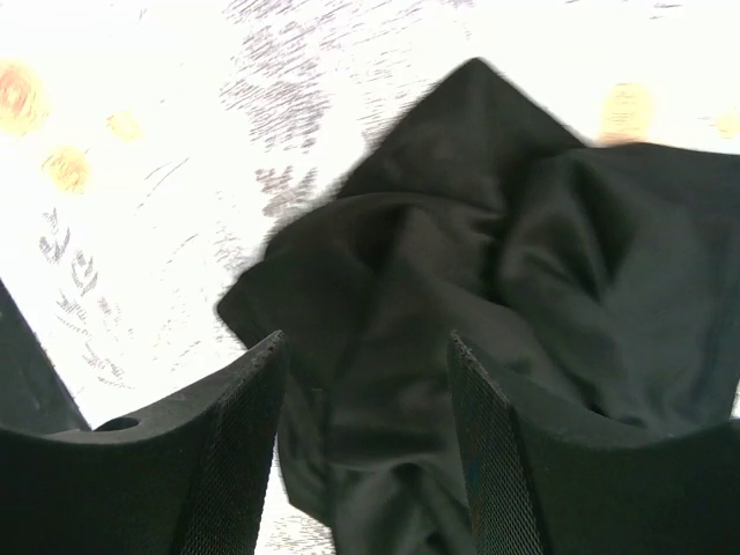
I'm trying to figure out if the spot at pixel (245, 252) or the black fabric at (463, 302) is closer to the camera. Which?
the black fabric at (463, 302)

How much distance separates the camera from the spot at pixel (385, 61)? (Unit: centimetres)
about 21.7 cm

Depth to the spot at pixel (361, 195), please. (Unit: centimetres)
about 20.3 cm

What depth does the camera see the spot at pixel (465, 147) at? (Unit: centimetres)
about 21.3 cm

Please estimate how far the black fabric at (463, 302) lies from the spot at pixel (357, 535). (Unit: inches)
about 6.0 in

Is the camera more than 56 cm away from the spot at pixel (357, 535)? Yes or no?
no

